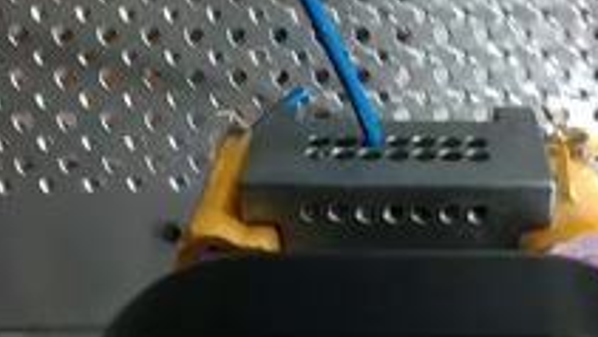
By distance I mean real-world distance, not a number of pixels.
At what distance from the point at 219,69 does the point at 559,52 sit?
0.572 feet

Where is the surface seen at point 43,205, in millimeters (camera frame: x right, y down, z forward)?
(-126, 18, 449)

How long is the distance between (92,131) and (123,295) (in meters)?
0.09

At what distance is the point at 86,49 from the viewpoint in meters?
0.44

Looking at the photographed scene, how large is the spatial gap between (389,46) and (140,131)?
0.13m

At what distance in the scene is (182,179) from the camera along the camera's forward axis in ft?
1.46

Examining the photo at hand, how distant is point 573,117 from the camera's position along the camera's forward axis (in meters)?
0.43

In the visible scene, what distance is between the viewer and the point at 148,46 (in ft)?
1.43

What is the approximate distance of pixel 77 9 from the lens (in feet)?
1.43

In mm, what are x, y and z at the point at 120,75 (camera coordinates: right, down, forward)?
(-88, -47, 438)

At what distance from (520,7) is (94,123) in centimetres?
22.3

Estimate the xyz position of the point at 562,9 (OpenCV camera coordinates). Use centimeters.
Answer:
(13.5, -8.2, 42.5)

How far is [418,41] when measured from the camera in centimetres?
42.9

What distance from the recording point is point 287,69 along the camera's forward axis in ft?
1.42

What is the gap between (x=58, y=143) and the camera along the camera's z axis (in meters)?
0.44

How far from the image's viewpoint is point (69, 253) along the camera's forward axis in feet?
1.48

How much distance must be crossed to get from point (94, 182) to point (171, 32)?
8.6 centimetres
